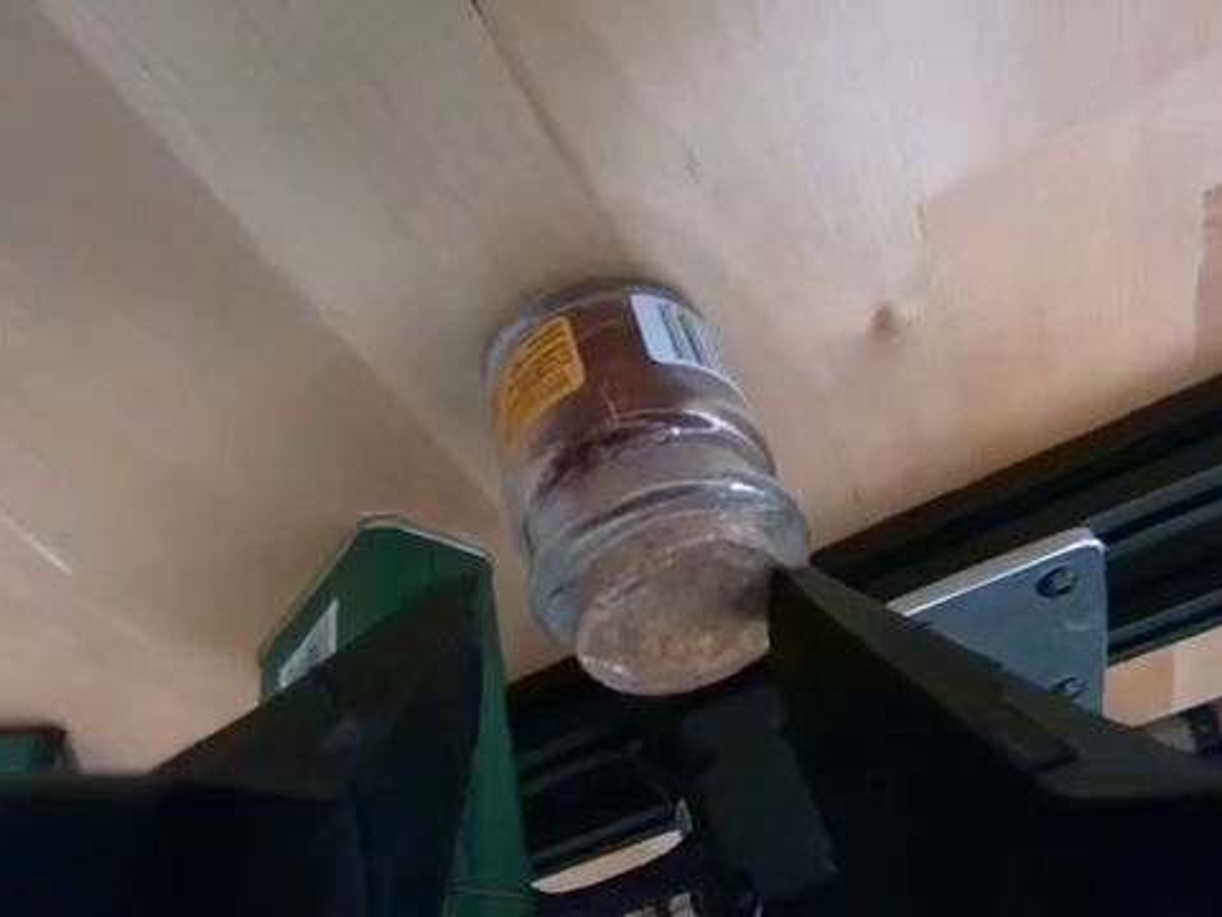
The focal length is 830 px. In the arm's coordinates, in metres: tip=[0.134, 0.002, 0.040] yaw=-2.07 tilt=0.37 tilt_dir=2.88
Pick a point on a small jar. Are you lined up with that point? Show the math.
Small jar: at (653, 513)
Where the gripper would land: (636, 599)
Error right in the image ≈ 0.002 m
Error up in the image ≈ 0.013 m
Image right, in the arm's axes = (cos(yaw), sin(yaw)) = (cos(-2.07), sin(-2.07)) = (-0.479, -0.878)
Image up, in the arm's axes = (-sin(yaw), cos(yaw)) = (0.878, -0.479)
Move = error right * image right + error up * image up = 0.002 * (-0.479, -0.878) + 0.013 * (0.878, -0.479) = (0.010, -0.008) m
New position = tip + move = (0.134, 0.002) + (0.010, -0.008) = (0.144, -0.006) m
Distance to move = sqrt(0.010^2 + (-0.008)^2) = 0.013 m
Lined up (within 0.02 m)? 0.013 < 0.02, so yes
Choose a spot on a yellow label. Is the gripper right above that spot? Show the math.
Yellow label: at (540, 380)
Where the gripper would land: (636, 599)
Error right in the image ≈ -0.010 m
Error up in the image ≈ 0.012 m
Image right, in the arm's axes = (cos(yaw), sin(yaw)) = (cos(-2.07), sin(-2.07)) = (-0.479, -0.878)
Image up, in the arm's axes = (-sin(yaw), cos(yaw)) = (0.878, -0.479)
Move = error right * image right + error up * image up = -0.010 * (-0.479, -0.878) + 0.012 * (0.878, -0.479) = (0.015, 0.003) m
New position = tip + move = (0.134, 0.002) + (0.015, 0.003) = (0.149, 0.005) m
Distance to move = sqrt(0.015^2 + 0.003^2) = 0.015 m
Lined up (within 0.02 m)? 0.015 < 0.02, so yes
